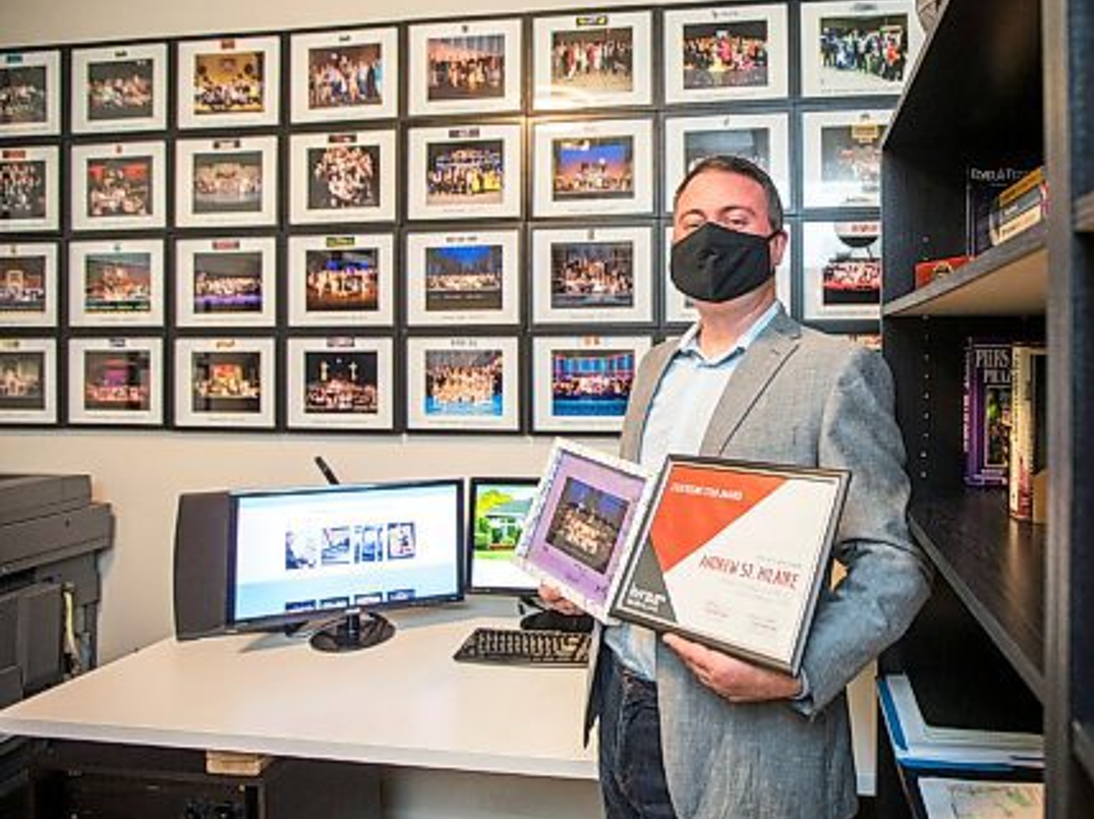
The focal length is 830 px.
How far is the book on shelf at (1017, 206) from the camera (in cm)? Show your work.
Edge pixels: (1041, 167), (993, 245)
Real size ≈ 11.6 cm
Size in pixels = √((1041 − 993)² + (245 − 167)²) = 92 px
Depth = focal length × real size ÷ size in pixels = 830 × 11.6 ÷ 92 = 104.7 cm
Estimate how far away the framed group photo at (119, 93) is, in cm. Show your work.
Edge pixels: (71, 89), (167, 90)
Real size ≈ 28.1 cm
Size in pixels = √((167 − 71)² + (90 − 89)²) = 96 px
Depth = focal length × real size ÷ size in pixels = 830 × 28.1 ÷ 96 = 242.9 cm
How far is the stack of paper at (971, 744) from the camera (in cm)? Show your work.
Edge pixels: (887, 736), (1042, 737)
Real size ≈ 21.0 cm
Size in pixels = √((1042 − 887)² + (737 − 736)²) = 155 px
Depth = focal length × real size ÷ size in pixels = 830 × 21.0 ÷ 155 = 112.5 cm
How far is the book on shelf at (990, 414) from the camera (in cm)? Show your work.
Edge pixels: (989, 342), (983, 488)
Real size ≈ 24.3 cm
Size in pixels = √((989 − 983)² + (488 − 342)²) = 146 px
Depth = focal length × real size ÷ size in pixels = 830 × 24.3 ÷ 146 = 138.1 cm
